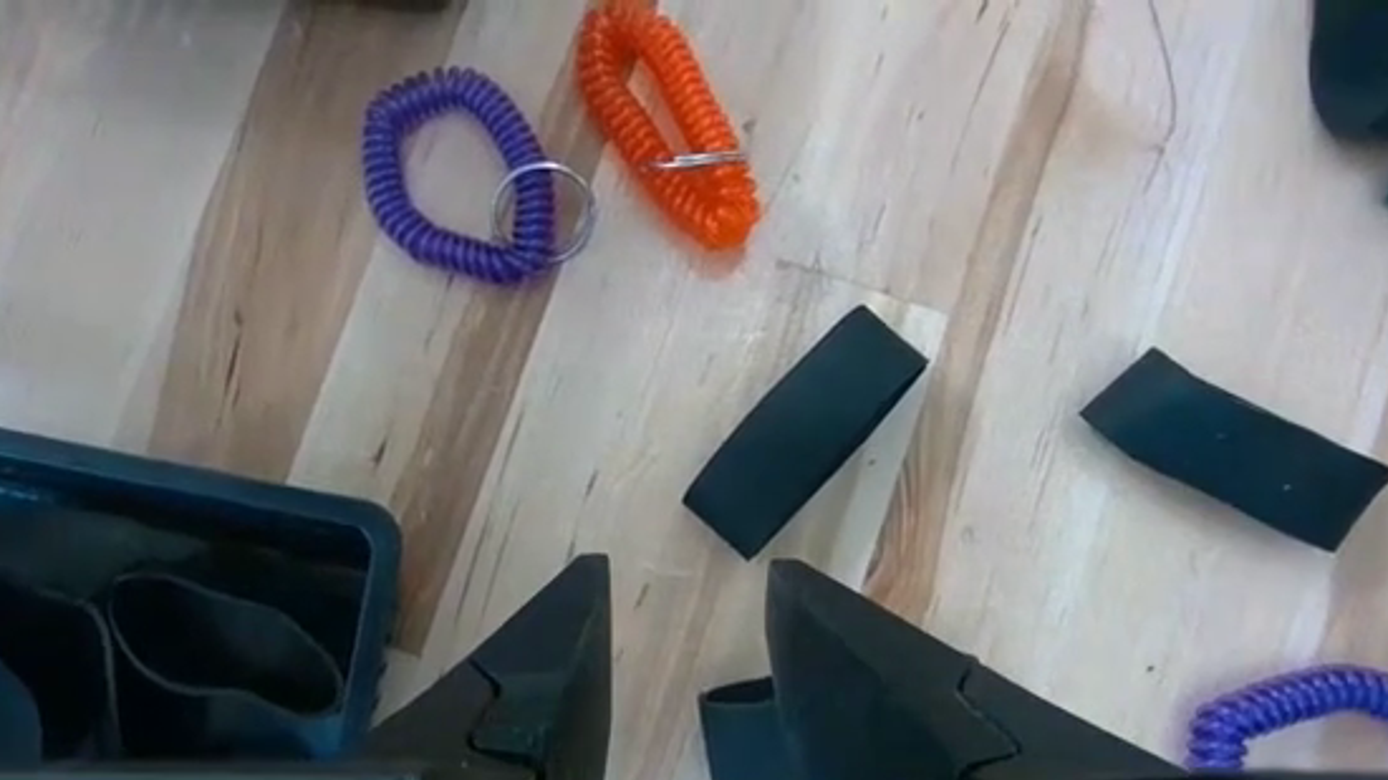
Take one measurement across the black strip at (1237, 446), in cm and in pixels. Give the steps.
Physical size: about 1.9 cm
Edges: (1213, 496), (1257, 408)
Size in pixels = sqrt((1257 - 1213)^2 + (496 - 408)^2) = 98 px
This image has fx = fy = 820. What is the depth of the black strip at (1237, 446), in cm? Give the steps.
Distance from the camera = focal length * physical size / size in pixels = 820 * 1.9 / 98 = 15.9 cm
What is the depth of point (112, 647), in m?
0.168
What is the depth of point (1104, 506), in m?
0.178
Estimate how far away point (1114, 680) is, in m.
0.174
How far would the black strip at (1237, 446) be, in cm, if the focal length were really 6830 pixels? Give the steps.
Distance from the camera = focal length * physical size / size in pixels = 6830 * 1.9 / 98 = 132.4 cm
